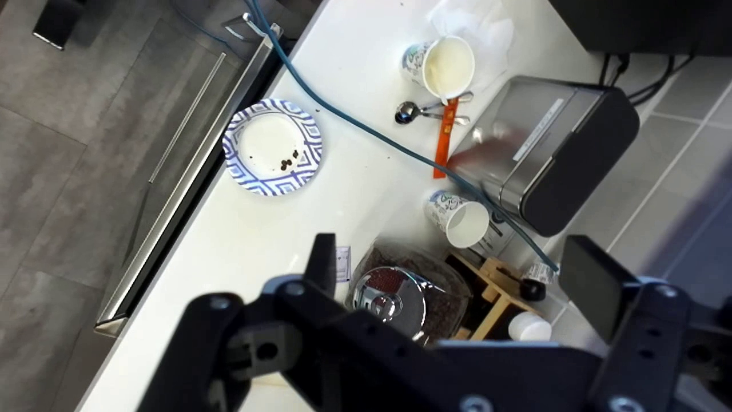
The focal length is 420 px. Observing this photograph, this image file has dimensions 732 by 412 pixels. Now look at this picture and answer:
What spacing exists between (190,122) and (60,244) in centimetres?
62.0

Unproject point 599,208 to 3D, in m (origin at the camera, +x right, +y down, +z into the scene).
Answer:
(0.457, 0.001, 0.833)

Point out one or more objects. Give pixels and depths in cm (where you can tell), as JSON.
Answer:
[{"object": "wooden rack", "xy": [492, 297], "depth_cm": 75.1}, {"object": "teal cable", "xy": [366, 129]}, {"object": "chrome lid", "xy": [395, 297], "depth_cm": 69.1}]

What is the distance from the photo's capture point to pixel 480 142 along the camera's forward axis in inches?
30.22

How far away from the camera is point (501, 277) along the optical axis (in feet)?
2.576

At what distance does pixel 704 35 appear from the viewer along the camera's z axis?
63.5cm

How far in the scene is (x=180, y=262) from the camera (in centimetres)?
69.4

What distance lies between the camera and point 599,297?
0.134 m

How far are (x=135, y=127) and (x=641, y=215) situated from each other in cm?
142.5

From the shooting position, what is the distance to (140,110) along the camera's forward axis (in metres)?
1.360

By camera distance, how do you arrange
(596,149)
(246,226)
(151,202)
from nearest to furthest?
1. (596,149)
2. (246,226)
3. (151,202)

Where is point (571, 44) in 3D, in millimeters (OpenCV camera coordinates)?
(393, -319, 819)

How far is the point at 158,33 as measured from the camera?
1.302 metres

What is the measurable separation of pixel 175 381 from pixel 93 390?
0.823 m

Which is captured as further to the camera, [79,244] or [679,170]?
[79,244]

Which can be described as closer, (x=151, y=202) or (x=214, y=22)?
(x=151, y=202)

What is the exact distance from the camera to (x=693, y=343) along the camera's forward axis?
111 millimetres

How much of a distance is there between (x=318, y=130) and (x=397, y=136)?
0.155m
